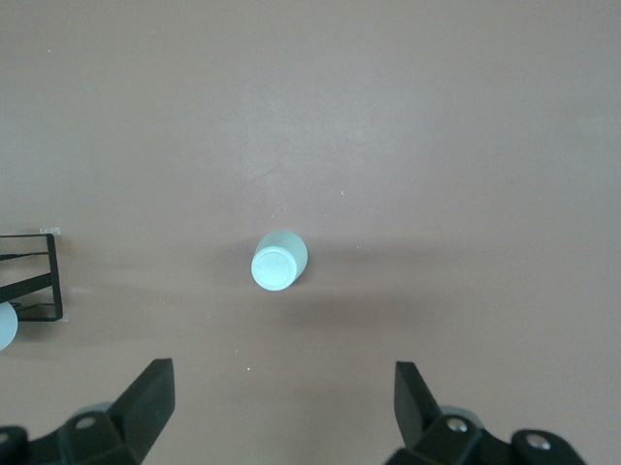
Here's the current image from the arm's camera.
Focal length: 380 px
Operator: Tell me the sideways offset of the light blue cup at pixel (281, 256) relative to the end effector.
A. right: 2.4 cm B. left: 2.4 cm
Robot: B. left: 2.4 cm
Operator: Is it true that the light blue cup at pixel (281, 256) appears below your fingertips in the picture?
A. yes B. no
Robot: B. no
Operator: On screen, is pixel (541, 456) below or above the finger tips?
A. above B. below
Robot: B. below
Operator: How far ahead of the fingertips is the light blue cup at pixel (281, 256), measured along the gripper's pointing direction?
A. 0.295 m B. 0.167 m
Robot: A. 0.295 m
